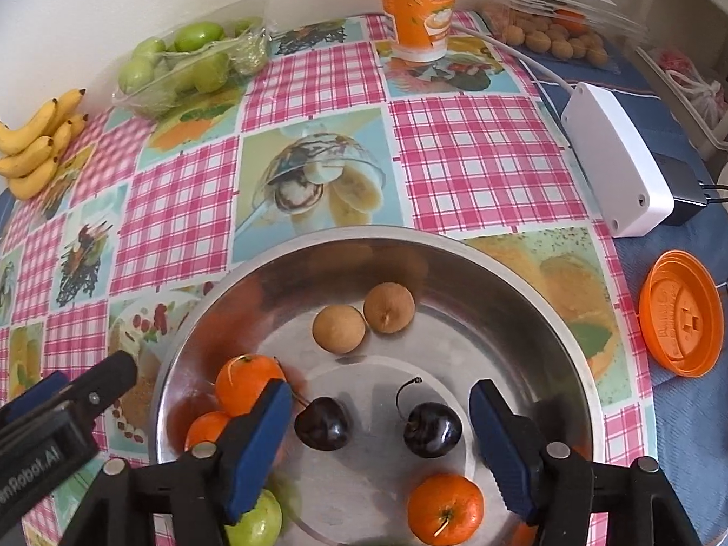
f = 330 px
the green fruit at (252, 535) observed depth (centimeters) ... 12.2
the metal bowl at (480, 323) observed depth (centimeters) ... 16.7
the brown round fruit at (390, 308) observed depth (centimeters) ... 16.0
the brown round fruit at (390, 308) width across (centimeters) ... 2.5
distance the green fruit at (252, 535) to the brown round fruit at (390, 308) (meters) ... 0.135
